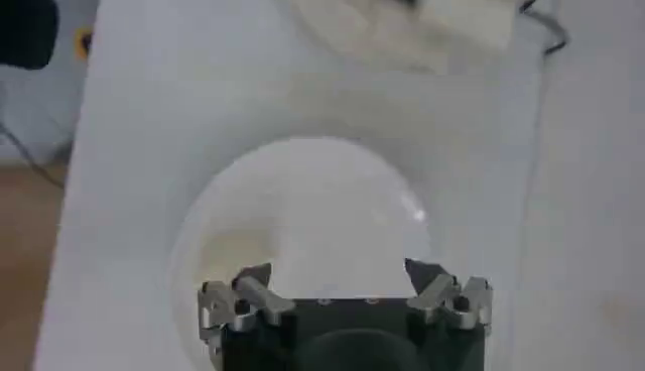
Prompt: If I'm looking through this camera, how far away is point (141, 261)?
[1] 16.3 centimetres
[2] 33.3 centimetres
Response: 2

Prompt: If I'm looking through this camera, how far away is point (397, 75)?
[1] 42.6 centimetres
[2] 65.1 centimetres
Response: 1

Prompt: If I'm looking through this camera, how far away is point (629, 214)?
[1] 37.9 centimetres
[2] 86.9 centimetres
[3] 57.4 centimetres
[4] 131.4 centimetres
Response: 1

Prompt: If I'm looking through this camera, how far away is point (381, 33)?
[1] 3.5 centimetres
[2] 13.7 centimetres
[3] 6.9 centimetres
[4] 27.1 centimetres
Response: 4

